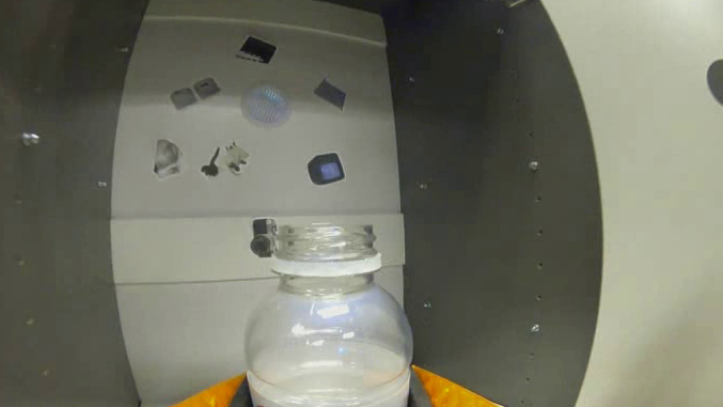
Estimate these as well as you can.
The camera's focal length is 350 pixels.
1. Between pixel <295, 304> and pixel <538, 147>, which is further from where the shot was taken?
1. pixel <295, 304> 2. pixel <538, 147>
2.
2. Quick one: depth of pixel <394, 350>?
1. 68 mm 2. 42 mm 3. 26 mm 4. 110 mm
4.
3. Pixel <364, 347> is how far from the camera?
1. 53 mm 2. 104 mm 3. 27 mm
2.
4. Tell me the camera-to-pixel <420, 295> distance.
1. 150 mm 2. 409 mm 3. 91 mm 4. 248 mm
2.
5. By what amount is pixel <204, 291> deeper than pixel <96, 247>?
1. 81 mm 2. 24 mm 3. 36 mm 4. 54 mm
1.
